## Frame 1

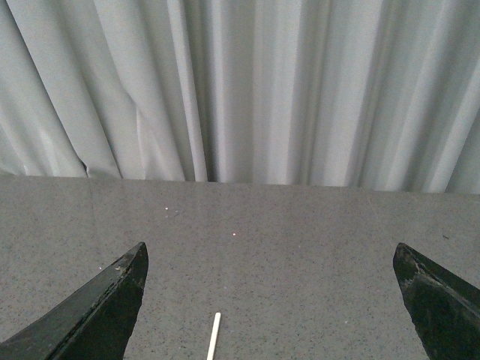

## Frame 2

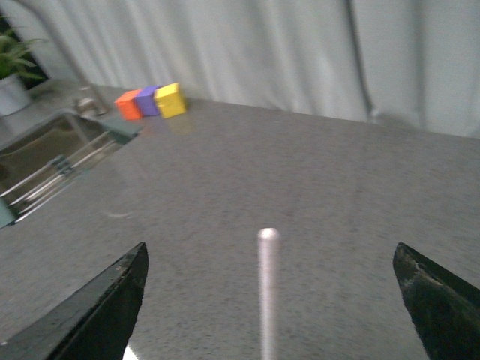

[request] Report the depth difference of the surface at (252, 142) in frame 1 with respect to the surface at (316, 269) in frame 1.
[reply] ~0.23 m.
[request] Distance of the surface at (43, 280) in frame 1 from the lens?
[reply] ~0.45 m.
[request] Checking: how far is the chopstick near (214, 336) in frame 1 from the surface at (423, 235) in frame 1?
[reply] ~0.41 m.
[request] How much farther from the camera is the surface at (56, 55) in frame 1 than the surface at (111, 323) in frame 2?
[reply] 0.47 m.
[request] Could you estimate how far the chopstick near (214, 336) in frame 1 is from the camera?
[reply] ~0.37 m.
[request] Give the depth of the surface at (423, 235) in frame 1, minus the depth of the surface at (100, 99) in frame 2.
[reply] -0.41 m.
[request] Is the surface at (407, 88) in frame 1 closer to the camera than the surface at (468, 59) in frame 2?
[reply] No.
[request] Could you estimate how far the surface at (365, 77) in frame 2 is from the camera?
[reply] ~0.47 m.
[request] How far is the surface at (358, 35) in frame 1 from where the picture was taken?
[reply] ~0.53 m.
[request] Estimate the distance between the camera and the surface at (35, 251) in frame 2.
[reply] ~0.50 m.
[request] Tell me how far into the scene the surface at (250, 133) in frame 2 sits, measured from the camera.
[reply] ~0.59 m.
